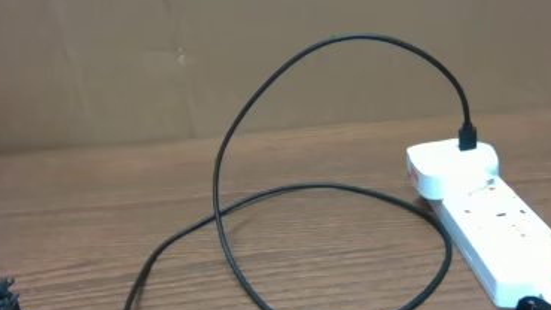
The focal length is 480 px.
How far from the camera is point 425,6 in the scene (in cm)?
55.4

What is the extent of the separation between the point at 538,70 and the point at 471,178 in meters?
0.271

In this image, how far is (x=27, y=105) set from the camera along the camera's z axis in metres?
0.661

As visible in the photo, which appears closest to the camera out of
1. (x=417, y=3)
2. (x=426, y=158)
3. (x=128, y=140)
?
(x=426, y=158)

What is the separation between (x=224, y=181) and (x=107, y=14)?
25.8 cm

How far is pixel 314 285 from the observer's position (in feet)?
1.217

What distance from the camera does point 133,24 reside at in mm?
593

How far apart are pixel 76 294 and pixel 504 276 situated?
325 mm

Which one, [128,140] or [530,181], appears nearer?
[530,181]

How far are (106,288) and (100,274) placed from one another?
22 millimetres

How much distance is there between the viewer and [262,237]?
432 millimetres

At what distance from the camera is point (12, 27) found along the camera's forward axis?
0.610 m

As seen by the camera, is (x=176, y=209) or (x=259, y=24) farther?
(x=259, y=24)

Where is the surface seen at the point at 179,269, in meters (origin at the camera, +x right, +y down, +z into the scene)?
(-0.081, 0.095, 0.409)

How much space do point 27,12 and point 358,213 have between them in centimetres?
47.6

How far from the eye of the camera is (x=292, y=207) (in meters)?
0.471

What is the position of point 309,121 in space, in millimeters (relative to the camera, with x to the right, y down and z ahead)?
(44, -44, 633)

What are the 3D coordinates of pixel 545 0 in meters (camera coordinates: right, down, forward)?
(0.307, -0.175, 0.539)

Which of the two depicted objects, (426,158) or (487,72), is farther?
(487,72)

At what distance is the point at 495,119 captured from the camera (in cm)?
58.1

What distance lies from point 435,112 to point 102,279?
0.435m

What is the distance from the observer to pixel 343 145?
1.889 ft

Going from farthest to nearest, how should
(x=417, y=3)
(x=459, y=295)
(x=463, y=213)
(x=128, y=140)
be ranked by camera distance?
(x=128, y=140), (x=417, y=3), (x=463, y=213), (x=459, y=295)
